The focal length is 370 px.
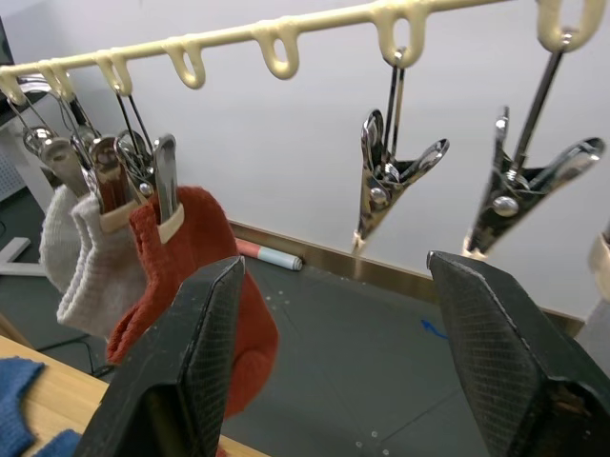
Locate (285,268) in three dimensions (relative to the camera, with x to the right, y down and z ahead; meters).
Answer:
(-0.067, 0.141, 1.268)

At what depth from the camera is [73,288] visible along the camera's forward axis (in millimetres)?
213

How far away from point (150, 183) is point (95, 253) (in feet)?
0.169

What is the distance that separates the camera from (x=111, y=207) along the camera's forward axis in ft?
0.654

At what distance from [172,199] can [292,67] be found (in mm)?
94

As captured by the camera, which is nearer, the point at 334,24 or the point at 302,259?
the point at 334,24

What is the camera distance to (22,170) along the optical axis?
98.7 cm

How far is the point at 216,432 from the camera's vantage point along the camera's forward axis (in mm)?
74

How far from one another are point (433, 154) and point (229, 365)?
168mm

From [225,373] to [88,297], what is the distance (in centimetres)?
17.0

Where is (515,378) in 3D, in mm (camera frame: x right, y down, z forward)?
(36, 26, 64)

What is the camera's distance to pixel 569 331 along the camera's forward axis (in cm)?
97.4

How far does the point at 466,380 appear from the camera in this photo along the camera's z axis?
8.2cm

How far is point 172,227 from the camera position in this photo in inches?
7.74

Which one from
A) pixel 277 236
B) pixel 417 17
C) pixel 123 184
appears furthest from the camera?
pixel 277 236

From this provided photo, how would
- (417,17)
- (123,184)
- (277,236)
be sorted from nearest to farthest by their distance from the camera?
(417,17), (123,184), (277,236)

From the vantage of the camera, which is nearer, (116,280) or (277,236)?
(116,280)

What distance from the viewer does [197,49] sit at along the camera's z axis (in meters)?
0.194

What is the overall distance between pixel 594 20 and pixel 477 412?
0.143m

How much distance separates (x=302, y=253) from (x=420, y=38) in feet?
3.604

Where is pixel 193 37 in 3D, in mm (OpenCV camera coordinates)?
(-58, -99, 193)

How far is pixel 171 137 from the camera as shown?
0.192 meters
